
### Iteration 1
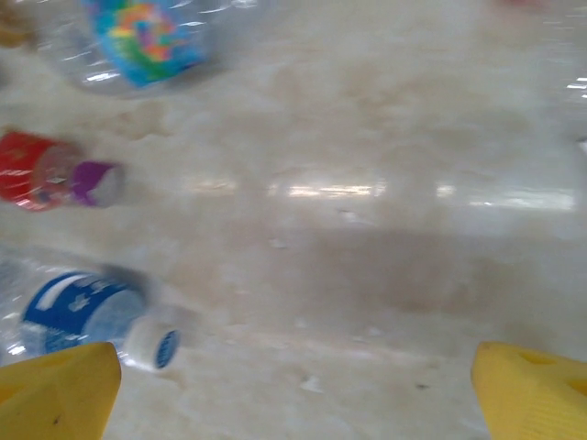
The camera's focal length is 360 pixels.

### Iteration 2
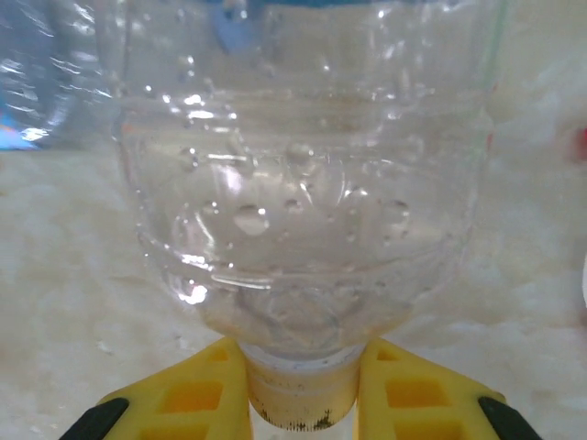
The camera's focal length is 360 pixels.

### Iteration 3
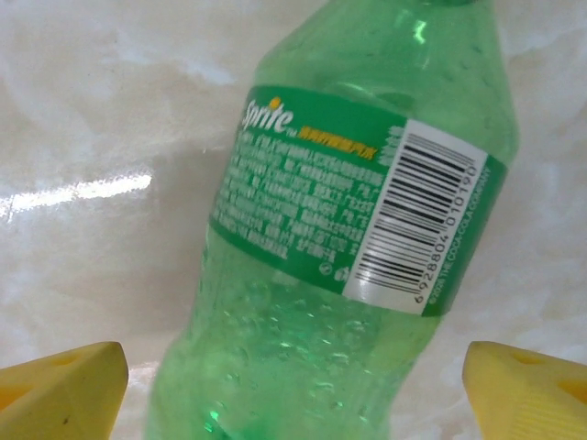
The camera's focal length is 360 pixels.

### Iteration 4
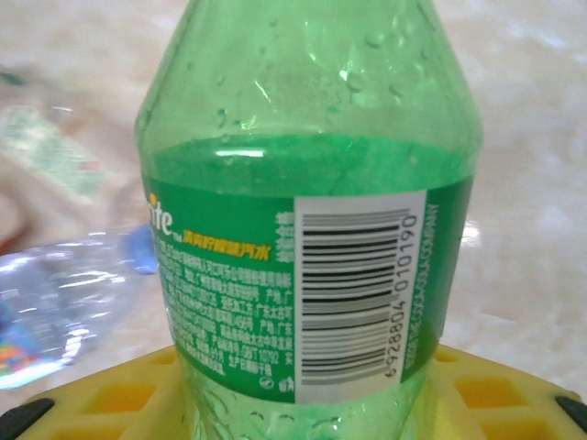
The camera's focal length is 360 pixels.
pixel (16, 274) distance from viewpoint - 10 inches
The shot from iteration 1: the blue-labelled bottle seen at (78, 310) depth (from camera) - 9 inches
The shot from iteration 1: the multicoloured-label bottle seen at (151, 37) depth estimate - 8 inches
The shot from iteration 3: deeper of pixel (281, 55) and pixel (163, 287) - pixel (163, 287)
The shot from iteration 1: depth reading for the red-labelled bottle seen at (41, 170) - 9 inches
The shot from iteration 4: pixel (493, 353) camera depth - 9 inches
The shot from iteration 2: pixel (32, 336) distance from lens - 9 inches
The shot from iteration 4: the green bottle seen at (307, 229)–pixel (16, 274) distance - 11 inches
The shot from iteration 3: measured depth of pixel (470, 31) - 4 inches
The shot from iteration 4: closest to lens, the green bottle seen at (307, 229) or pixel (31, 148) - the green bottle seen at (307, 229)
